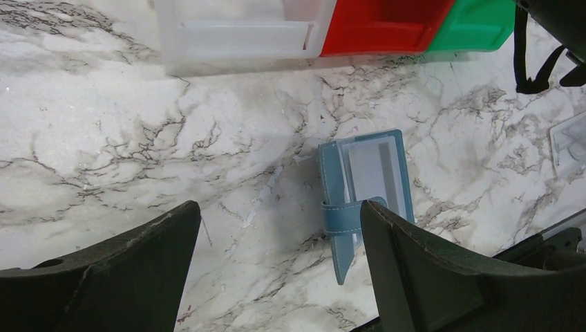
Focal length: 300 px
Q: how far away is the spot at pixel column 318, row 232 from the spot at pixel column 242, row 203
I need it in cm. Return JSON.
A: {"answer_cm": 8}
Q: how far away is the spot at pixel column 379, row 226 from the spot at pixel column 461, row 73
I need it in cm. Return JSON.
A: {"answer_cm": 33}
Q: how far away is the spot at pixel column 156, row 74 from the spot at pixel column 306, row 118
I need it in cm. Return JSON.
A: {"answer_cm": 13}
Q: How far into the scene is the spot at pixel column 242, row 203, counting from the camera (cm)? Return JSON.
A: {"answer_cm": 25}
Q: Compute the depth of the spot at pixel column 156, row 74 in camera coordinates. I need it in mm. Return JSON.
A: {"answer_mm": 219}
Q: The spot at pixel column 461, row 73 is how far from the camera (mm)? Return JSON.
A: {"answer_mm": 363}
